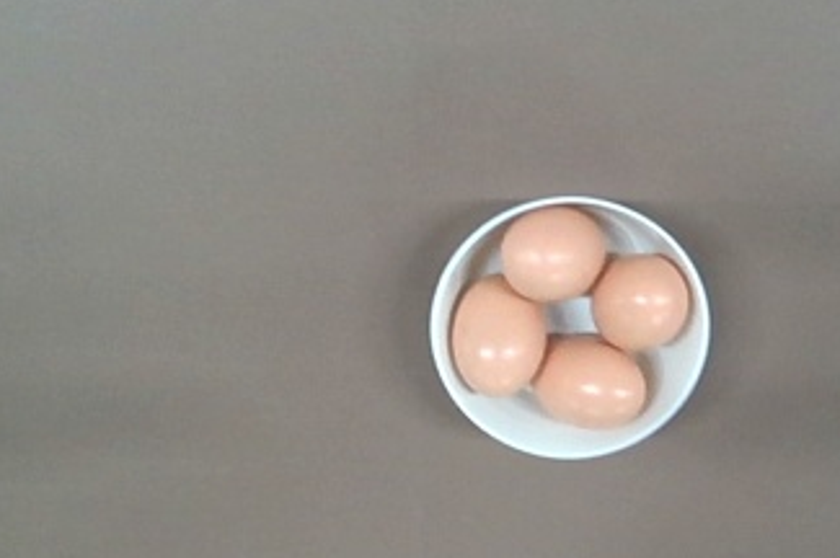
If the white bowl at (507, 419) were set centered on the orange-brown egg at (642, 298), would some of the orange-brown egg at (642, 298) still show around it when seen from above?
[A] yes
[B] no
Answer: B
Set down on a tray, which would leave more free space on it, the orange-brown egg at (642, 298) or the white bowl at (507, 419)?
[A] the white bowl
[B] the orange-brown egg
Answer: B
